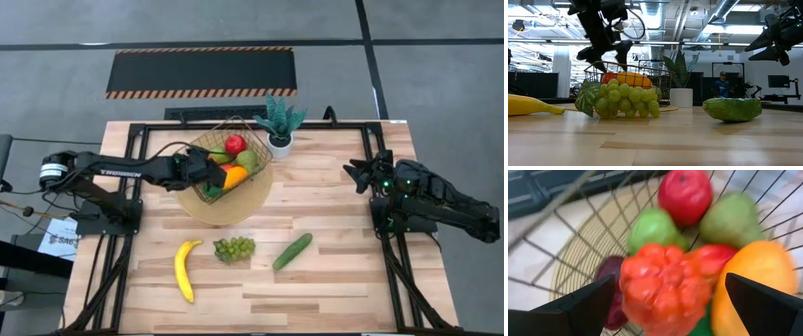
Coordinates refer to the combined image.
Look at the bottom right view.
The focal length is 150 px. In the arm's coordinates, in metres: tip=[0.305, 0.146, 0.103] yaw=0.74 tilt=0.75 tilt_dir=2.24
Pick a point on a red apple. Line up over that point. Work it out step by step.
Red apple: pixel (685, 191)
Going straight down, the gripper lands at: (668, 283)
Offset right in the picture ≈ 0.032 m
Offset up in the picture ≈ 0.130 m
Picture right, in the arm's axes = (cos(yaw), sin(yaw)) = (cos(0.74), sin(0.74)) = (0.738, 0.674)
Picture up, in the arm's axes = (-sin(yaw), cos(yaw)) = (-0.674, 0.738)
Move = offset right × picture right + offset up × picture up = 0.032 × (0.738, 0.674) + 0.130 × (-0.674, 0.738) = (-0.064, 0.118) m
New position = tip + move = (0.305, 0.146) + (-0.064, 0.118) = (0.241, 0.264) m
Distance to move = √((-0.064)² + 0.118²) = 0.134 m
Lined up already (within 0.02 m)? 0.134 ≥ 0.02, so no
